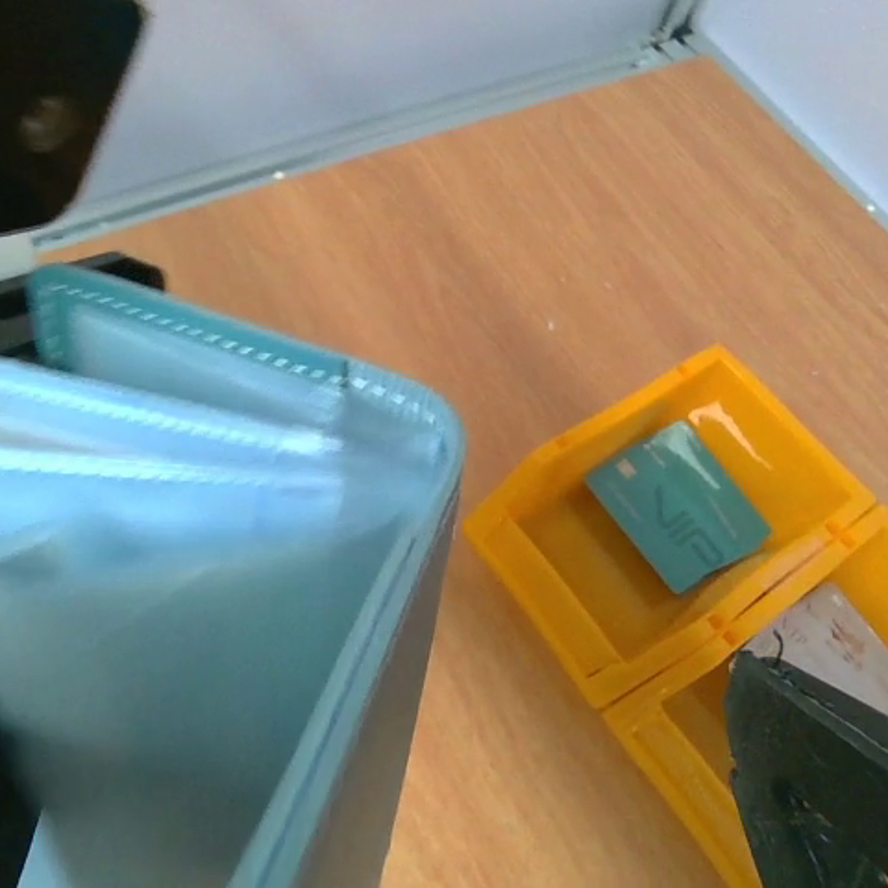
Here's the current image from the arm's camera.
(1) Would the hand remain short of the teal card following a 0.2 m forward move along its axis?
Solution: yep
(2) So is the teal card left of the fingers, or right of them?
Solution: That's right.
